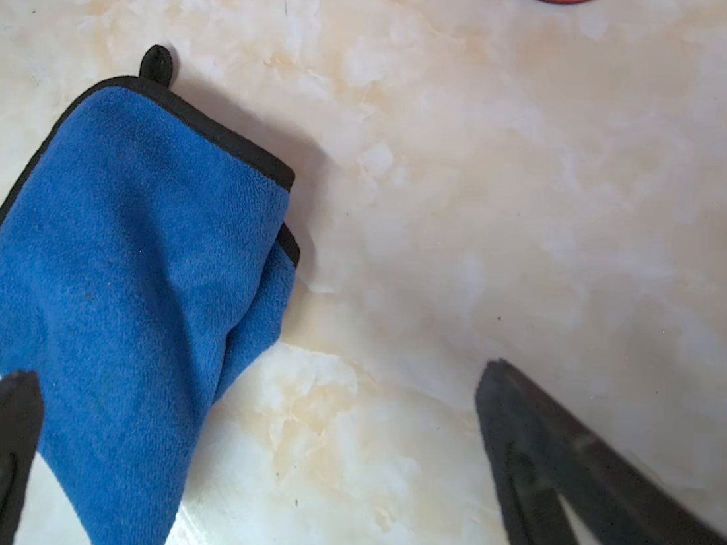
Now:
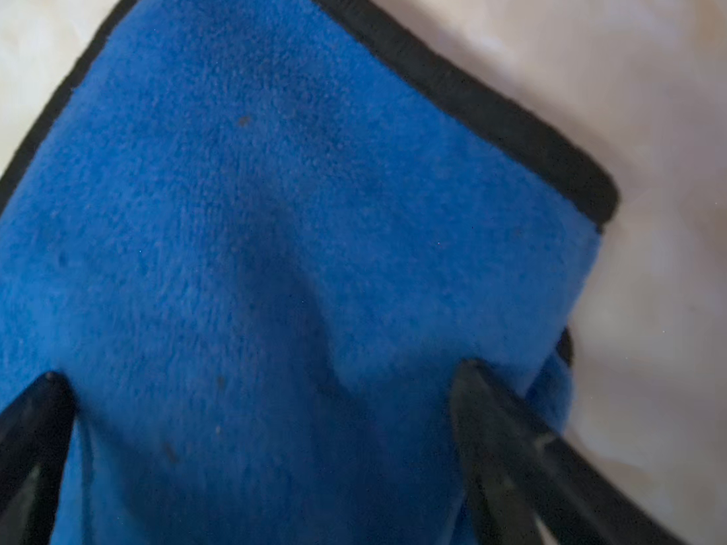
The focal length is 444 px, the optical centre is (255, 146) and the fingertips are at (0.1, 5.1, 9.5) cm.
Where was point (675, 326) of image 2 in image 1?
[341, 223]
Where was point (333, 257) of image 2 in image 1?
[167, 216]
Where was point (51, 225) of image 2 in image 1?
[33, 214]
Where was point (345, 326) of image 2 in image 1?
[173, 248]
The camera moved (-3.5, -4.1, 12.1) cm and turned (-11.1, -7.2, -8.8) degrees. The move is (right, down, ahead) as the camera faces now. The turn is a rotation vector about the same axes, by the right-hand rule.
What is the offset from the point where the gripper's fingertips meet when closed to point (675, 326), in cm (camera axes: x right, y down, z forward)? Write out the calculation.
In image 1: (341, 223)
Lens distortion: small
With the camera's turn undone = (341, 223) rotated by (11.1, 7.2, 8.8) degrees = (392, 154)
Shift in x = 392 - 675 = -283 px
Pixels from centre = 392 - 255 = 137 px
Depth = (focal length * move right - pixels from centre * move ahead) / shift = (444 * (-3.5) - 137 * 12.1) / (-283) = (-1554 - 1657.7) / (-283) = -3211.7 / (-283) = 11.3 cm
Right of the camera: about 10.7 cm
Down from the camera: about 4.3 cm
Offset = (right, down, depth) - fingertips = (10.7, 4.3, 11.3) - (0.1, 5.1, 9.5) = (10.6, -0.8, 1.8) cm
Would the fingertips close on that exact spot? no
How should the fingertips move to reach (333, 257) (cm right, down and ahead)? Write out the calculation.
In image 1: (167, 216)
Lens distortion: small
With the camera's turn undone = (167, 216) rotated by (11.1, 7.2, 8.8) degrees = (221, 120)
Shift in y = 120 - 257 = -137 px
Pixels from centre = 120 - 146 = -26 px
Depth = (focal length * move down - pixels from centre * move ahead) / shift = (444 * (-4.1) - (-26) * 12.1) / (-137) = (-1820.4 - (-314.6)) / (-137) = -1505.8 / (-137) = 11.0 cm
Right of the camera: about 1.9 cm
Down from the camera: about 2.5 cm
Offset = (right, down, depth) - fingertips = (1.9, 2.5, 11.0) - (0.1, 5.1, 9.5) = (1.8, -2.6, 1.5) cm
Would the fingertips close on that exact spot? no
